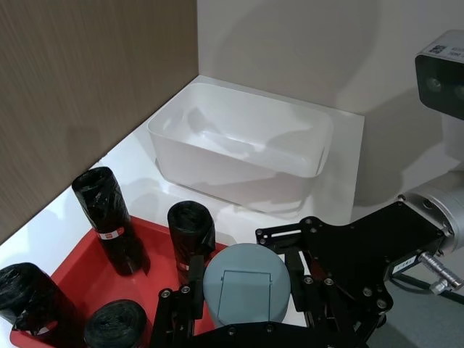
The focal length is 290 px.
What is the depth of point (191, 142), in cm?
61.9
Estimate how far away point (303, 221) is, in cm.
23.6
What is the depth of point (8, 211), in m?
0.426
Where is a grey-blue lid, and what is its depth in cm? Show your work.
Location: (247, 278)
Edge pixels: (204, 287), (289, 280)
Apparent size = sqrt((289 - 204)**2 + (287 - 280)**2) = 85 px
Physical size ~ 4.8 cm
Depth = focal length * physical size / apparent size = 290 * 4.8 / 85 = 16.4 cm
